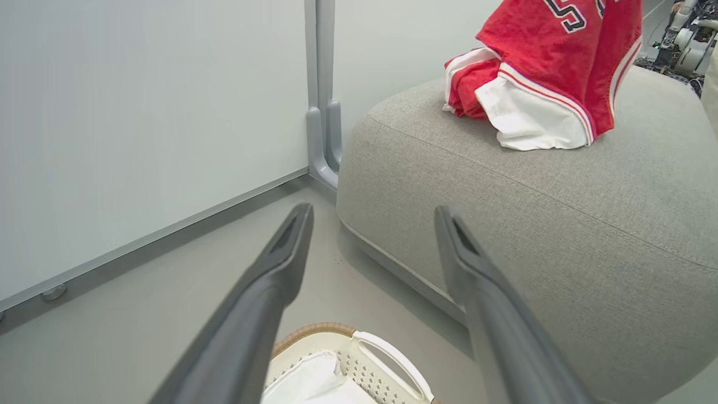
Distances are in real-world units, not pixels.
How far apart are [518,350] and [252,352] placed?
0.174ft

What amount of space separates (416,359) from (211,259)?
1.470ft

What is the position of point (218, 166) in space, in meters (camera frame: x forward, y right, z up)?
(0.617, -0.285, 0.073)

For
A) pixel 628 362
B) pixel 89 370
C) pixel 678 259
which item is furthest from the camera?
pixel 89 370

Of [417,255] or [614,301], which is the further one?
[417,255]

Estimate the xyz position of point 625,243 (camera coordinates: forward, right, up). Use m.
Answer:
(0.304, 0.280, -0.044)

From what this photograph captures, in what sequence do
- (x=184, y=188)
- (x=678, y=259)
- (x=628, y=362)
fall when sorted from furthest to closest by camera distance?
(x=184, y=188)
(x=628, y=362)
(x=678, y=259)

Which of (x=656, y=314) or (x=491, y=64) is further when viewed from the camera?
(x=491, y=64)

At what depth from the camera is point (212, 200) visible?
0.643 metres

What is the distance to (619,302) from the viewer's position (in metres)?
0.309

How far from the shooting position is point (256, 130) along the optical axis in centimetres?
64.3

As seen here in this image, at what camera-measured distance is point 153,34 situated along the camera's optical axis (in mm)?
436

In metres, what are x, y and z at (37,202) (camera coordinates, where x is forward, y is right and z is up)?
(0.425, -0.470, 0.000)

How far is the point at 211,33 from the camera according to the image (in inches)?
19.43

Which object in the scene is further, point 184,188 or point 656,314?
point 184,188

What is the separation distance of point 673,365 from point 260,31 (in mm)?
760

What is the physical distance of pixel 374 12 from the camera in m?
0.726

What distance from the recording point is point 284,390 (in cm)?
38.0

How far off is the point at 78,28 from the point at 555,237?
2.116 ft

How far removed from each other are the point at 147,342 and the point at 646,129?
33.80 inches

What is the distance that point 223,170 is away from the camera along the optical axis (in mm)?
630

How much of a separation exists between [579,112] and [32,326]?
89.9 centimetres

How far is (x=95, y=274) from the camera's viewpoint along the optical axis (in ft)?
1.912
